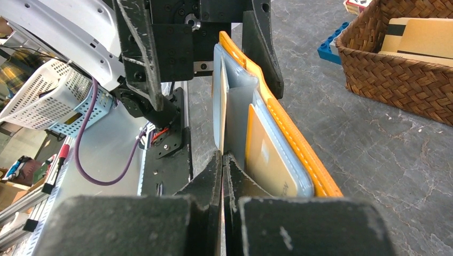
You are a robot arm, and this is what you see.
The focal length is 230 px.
[INFO] the wicker basket at x=409, y=84 left or right of hand: right
[INFO] remaining end effector advance to the wicker basket at x=409, y=84: 96 millimeters
